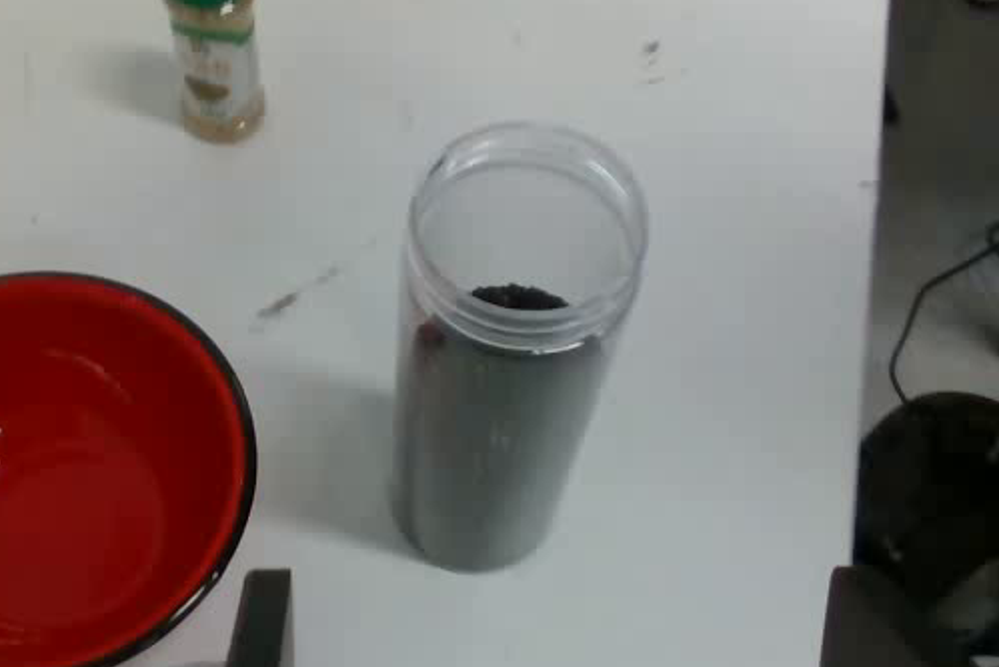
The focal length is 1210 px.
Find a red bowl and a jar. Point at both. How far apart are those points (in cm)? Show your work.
Red bowl: at (21, 489), depth ≈ 46.6 cm
Jar: at (527, 217), depth ≈ 33.0 cm
Gap in the image plane ≈ 19.2 cm
Depth gap = 46.6 − 33.0 = 13.6 cm
Straight-line distance = √(gap in the image plane² + depth gap²) = √(19.2² + 13.6²) = 23.5 cm
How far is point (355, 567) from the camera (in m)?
0.458
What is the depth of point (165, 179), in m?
0.538
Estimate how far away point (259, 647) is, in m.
0.158
